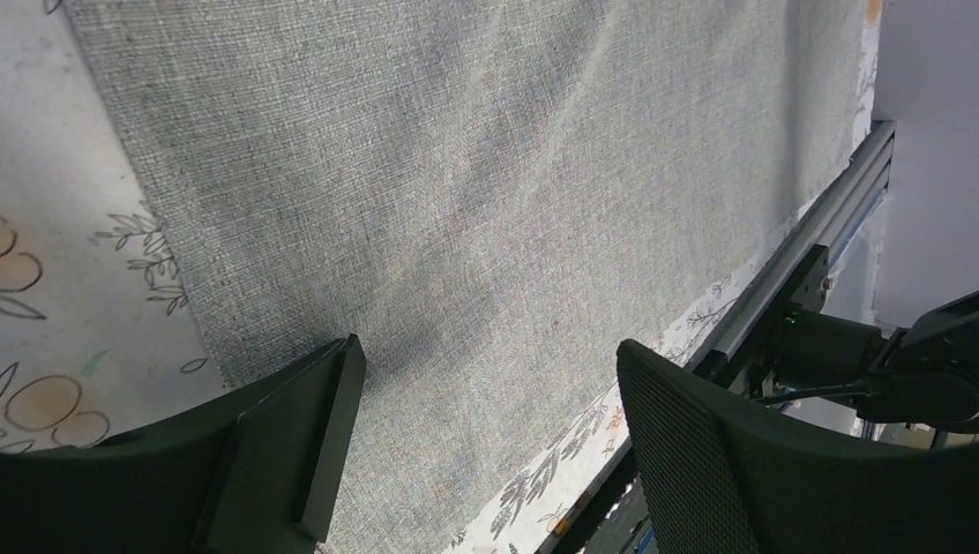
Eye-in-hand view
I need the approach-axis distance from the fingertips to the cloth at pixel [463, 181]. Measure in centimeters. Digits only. 5.1
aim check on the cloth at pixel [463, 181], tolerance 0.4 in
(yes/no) no
